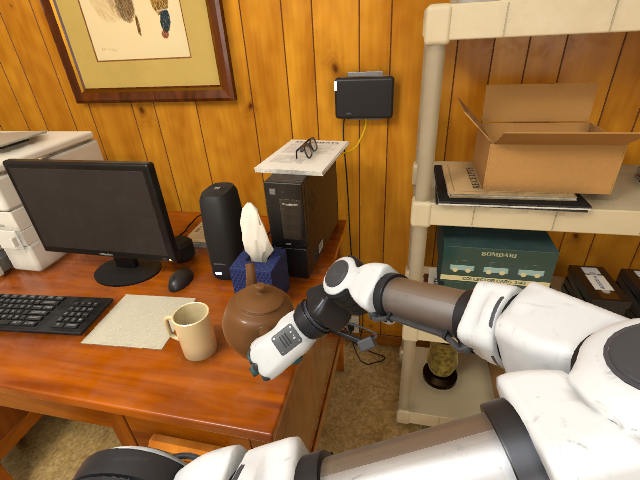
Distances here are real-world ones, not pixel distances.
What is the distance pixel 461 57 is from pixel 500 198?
51.7cm

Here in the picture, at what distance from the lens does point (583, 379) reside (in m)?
0.24

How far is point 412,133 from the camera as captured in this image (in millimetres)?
1341

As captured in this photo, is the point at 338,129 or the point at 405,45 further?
the point at 338,129

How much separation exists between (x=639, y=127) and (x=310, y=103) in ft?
3.49

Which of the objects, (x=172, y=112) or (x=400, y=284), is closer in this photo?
(x=400, y=284)

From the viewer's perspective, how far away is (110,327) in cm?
96.1

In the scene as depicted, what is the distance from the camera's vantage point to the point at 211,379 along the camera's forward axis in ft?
2.64

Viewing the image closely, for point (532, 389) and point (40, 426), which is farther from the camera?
point (40, 426)

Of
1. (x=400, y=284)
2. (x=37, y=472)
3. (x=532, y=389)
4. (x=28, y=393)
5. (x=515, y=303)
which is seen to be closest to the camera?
(x=532, y=389)

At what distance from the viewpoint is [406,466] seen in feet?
0.80

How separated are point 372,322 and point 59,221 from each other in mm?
1327

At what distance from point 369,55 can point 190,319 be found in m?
0.99

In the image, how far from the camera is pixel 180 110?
1.49 meters

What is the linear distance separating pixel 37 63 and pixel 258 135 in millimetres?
954

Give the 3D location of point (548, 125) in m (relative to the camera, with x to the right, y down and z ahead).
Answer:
(0.658, -0.330, 1.085)

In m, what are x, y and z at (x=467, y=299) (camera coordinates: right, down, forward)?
(0.149, 0.060, 0.381)

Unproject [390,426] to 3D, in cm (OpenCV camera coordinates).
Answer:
(28.1, 74.3, 150.1)

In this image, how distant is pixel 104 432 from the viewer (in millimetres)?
1545

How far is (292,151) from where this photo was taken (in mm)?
1149

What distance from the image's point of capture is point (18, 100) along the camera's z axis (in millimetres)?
1631

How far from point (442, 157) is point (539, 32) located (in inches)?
23.50

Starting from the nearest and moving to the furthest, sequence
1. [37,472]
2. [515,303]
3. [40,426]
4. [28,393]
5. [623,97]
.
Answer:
[515,303] → [28,393] → [623,97] → [37,472] → [40,426]
